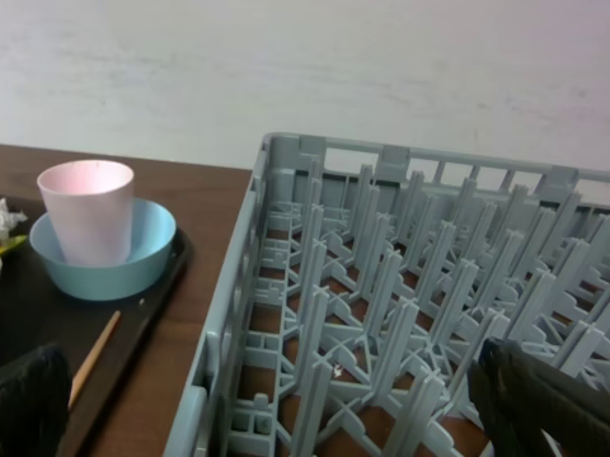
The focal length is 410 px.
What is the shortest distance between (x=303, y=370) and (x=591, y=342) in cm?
17.0

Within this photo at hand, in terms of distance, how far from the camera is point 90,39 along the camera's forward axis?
0.518m

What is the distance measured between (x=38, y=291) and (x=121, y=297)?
72 mm

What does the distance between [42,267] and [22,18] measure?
374 mm

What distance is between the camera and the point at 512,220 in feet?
1.570

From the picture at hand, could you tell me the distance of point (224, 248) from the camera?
421 millimetres

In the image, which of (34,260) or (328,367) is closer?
(328,367)

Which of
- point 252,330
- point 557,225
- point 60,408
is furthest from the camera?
point 557,225

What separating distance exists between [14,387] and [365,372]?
0.853 feet

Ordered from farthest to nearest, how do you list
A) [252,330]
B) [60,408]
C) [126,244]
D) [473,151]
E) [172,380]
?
[473,151] > [126,244] > [252,330] > [172,380] > [60,408]

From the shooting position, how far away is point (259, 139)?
0.589 metres

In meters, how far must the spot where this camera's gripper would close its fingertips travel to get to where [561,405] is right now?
0.057

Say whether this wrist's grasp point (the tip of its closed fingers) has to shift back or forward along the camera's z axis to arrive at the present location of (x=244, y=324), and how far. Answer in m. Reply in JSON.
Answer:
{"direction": "forward", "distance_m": 0.193}

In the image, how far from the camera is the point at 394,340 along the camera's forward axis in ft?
0.850

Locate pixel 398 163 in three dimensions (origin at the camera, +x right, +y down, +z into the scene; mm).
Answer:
(105, -74, 480)

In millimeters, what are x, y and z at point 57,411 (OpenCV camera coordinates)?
(-55, 41, 86)

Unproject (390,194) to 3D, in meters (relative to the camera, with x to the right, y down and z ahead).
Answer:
(0.099, -0.039, 0.495)

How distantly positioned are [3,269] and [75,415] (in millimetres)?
178

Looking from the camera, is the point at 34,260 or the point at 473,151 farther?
the point at 473,151

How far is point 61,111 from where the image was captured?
56.1 cm

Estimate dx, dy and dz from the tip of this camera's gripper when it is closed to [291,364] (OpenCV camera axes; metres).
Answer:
(0.000, 0.062, 0.197)

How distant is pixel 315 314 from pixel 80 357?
0.557 ft

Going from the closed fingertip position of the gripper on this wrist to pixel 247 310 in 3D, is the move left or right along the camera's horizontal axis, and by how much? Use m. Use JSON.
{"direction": "left", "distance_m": 0.033}

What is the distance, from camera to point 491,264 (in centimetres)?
39.1

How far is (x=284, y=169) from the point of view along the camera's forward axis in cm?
48.0

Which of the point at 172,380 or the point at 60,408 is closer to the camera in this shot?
the point at 60,408

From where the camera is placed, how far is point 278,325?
0.330 metres
